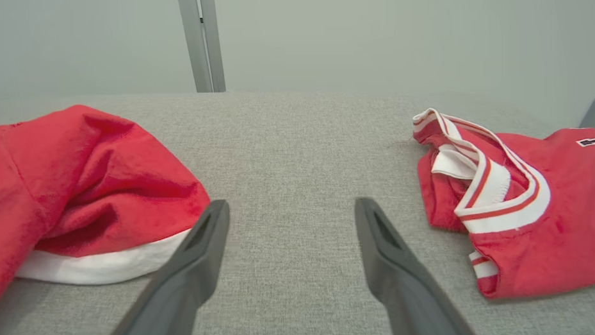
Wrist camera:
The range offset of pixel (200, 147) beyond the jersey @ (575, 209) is 9.2 cm.
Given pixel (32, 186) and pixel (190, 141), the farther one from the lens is pixel (190, 141).
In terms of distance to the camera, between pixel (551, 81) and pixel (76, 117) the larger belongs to pixel (551, 81).
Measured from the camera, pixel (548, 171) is 25.2 cm away.
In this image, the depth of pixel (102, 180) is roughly 19.9 cm.
